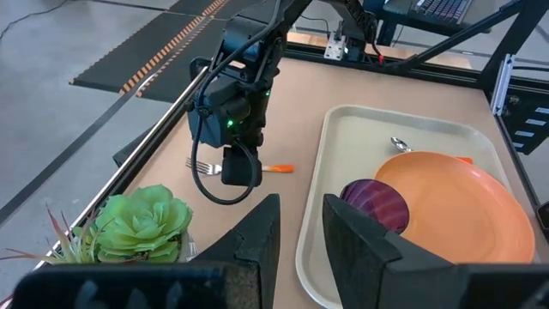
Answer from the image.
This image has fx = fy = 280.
**Question:** How far into the scene is the spot at pixel (162, 287), counting from the camera? Tell me briefly.
**Answer:** Maybe 0.1 ft.

**Question:** Compute the depth of the spot at pixel (80, 36) in camera coordinates. Tell me briefly.
**Answer:** It's 8.9 ft away.

**Question:** Give me the depth of the spot at pixel (150, 20). Tell me briefly.
**Answer:** The camera is 9.6 ft from the spot at pixel (150, 20).

**Question:** What's the distance from my viewpoint to the spot at pixel (57, 227)? Tell me briefly.
**Answer:** About 0.8 ft.

**Question:** Of the two, the spot at pixel (335, 118) and the spot at pixel (59, 53), which is closest to the camera? Tell me briefly.
**Answer:** The spot at pixel (335, 118) is nearer.

